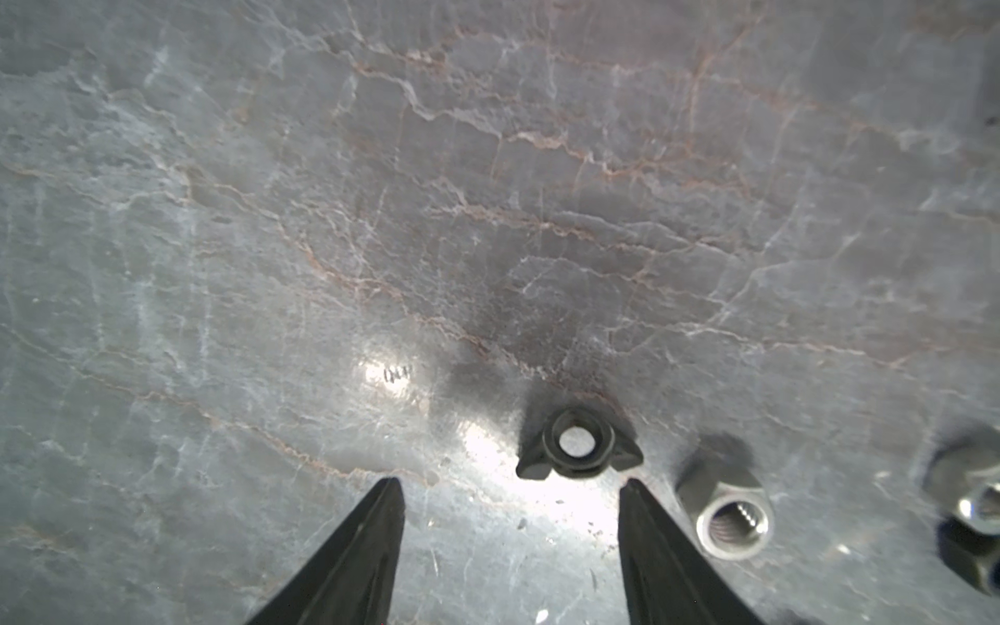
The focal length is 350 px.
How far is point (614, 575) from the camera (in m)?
0.125
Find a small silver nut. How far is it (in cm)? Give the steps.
Position in the image: (724, 498)
Edge pixels: (693, 526), (765, 492)
Size in pixels = sqrt((765 - 693)**2 + (526 - 492)**2) = 80 px
Actual size ~ 2.3 cm
Depth = focal length * actual size / size in pixels = 350 * 2.3 / 80 = 10.1 cm
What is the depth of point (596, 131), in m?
0.098
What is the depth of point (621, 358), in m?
0.110
